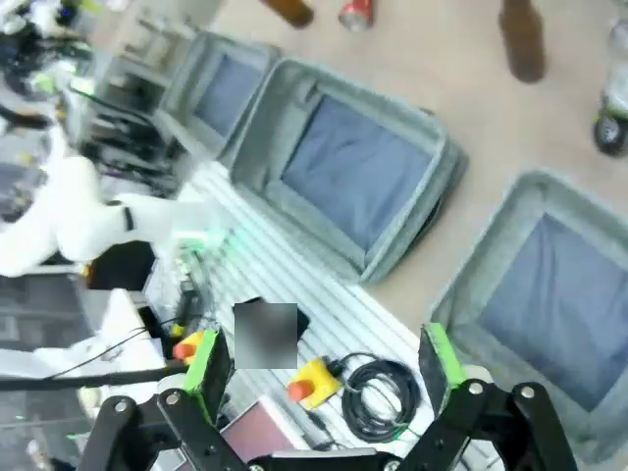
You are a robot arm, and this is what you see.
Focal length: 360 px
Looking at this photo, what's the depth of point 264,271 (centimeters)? Around 79.8 centimeters
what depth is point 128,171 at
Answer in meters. Around 2.170 meters
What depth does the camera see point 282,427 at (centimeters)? Around 67.5 centimeters
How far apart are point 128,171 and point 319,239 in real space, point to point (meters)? Around 2.154 meters
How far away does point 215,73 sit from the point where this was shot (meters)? Around 0.733 meters
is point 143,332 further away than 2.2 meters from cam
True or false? False
